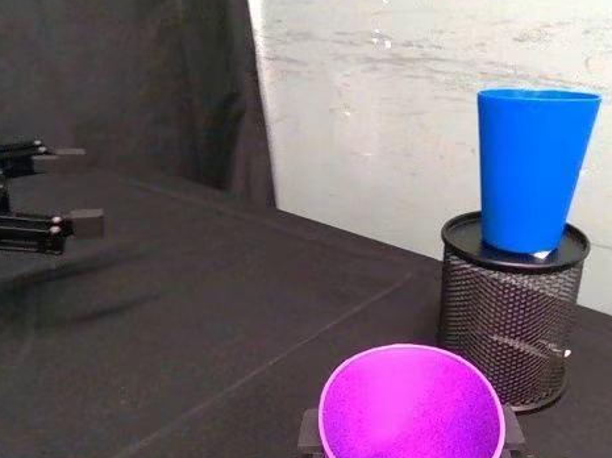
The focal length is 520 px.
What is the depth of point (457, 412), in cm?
16.4
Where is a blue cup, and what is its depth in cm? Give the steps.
Position in the image: (533, 129)
Endpoints: (481, 171), (578, 171)
Size in the image = 578 − 481 = 97 px
Physical size ≈ 4.9 cm
Depth = focal length × physical size ÷ size in the image = 520 × 4.9 ÷ 97 = 26.3 cm
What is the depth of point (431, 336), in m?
0.383
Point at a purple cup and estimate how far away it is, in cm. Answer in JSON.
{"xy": [411, 417], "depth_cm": 17.2}
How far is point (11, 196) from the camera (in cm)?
67.8
